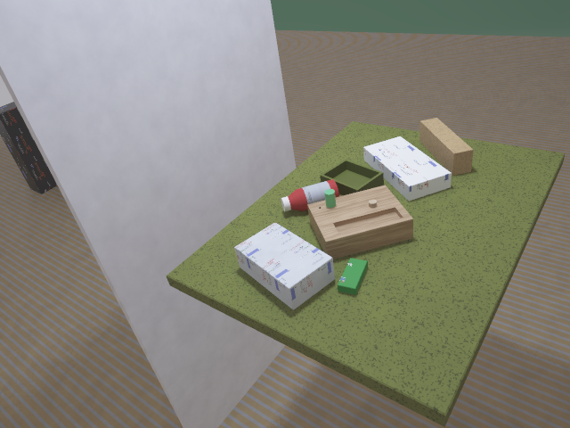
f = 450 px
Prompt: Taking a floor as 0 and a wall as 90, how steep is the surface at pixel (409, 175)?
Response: 0°

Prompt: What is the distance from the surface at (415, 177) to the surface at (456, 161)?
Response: 0.111m

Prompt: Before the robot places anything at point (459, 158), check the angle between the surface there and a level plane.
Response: 90°

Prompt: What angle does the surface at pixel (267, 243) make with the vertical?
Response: 90°

